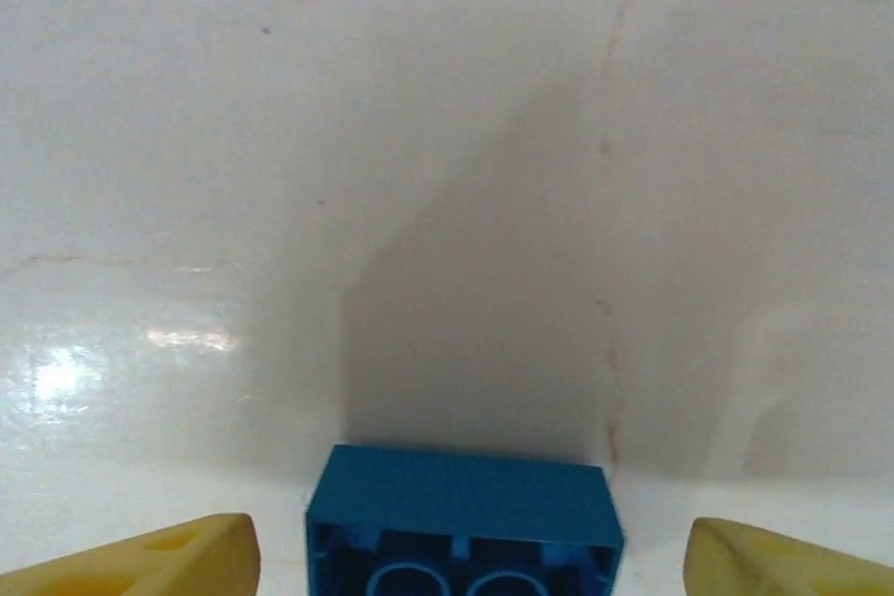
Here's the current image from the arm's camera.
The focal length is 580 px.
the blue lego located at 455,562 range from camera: 9.4 centimetres
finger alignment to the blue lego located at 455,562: Left 0.3 centimetres / down 0.2 centimetres
